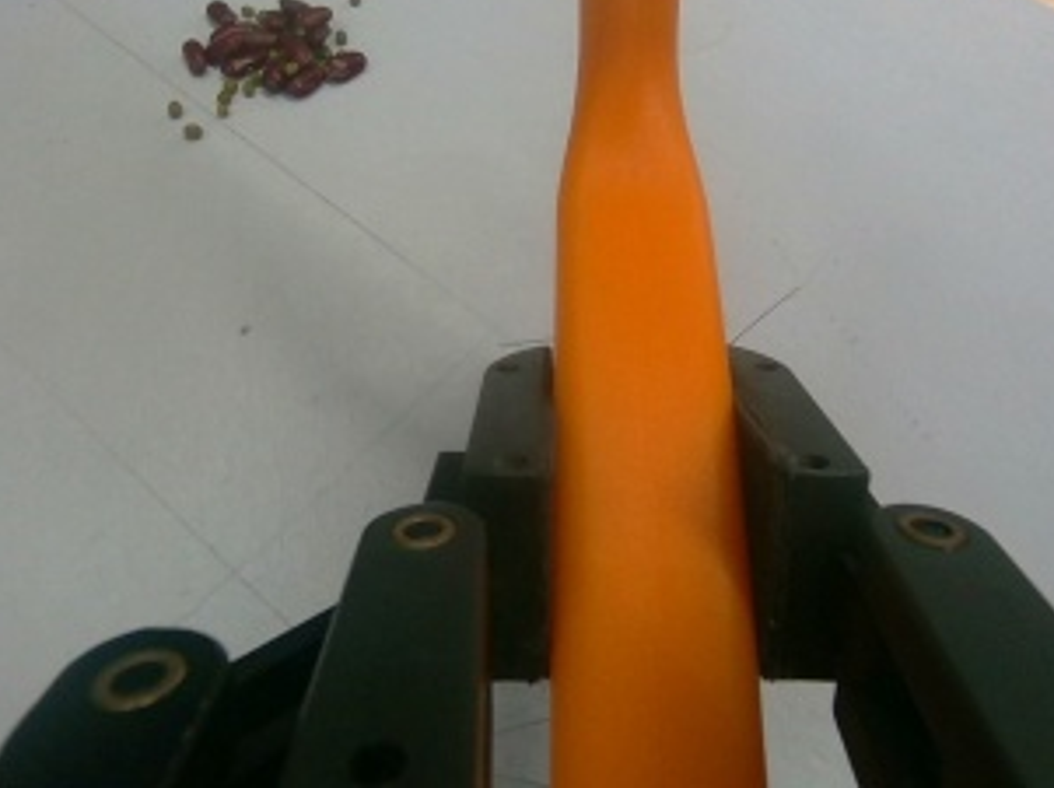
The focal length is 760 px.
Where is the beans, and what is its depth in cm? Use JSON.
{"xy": [267, 43], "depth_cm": 26.2}
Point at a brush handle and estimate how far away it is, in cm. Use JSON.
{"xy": [639, 299], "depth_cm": 10.2}
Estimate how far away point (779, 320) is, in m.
0.233
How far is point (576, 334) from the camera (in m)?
0.099
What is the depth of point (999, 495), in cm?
21.2
